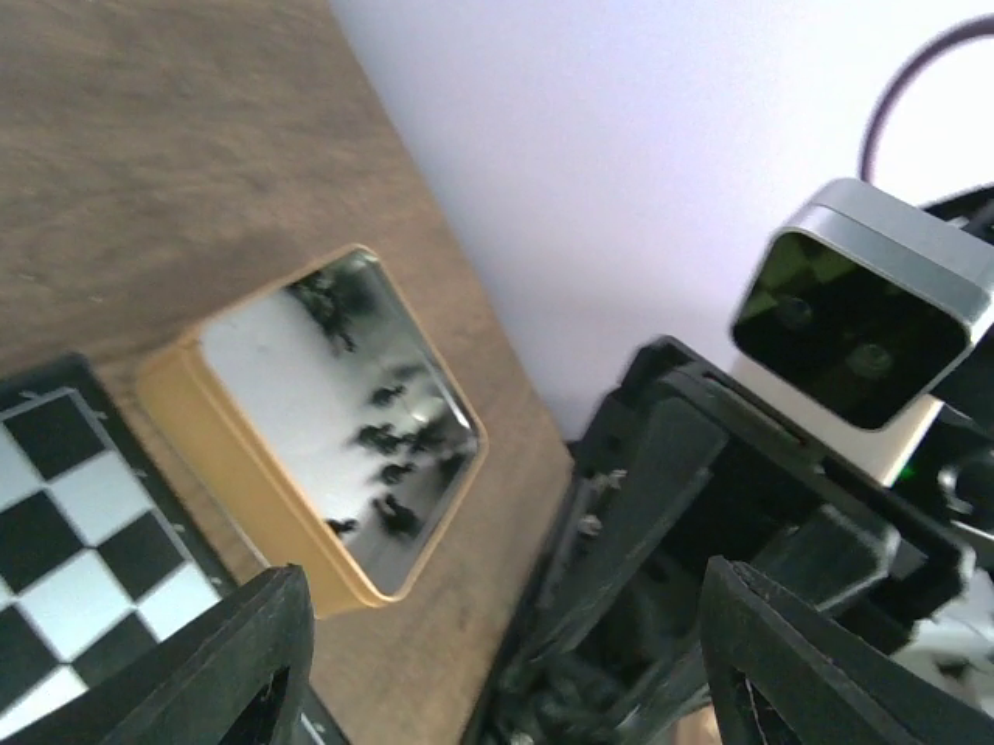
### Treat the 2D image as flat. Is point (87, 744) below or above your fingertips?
Below.

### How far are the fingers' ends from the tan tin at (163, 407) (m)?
0.273m.

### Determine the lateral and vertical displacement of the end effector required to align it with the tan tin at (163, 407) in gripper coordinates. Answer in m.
0.173m to the left; 0.071m down.

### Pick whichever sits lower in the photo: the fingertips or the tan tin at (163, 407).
The fingertips.

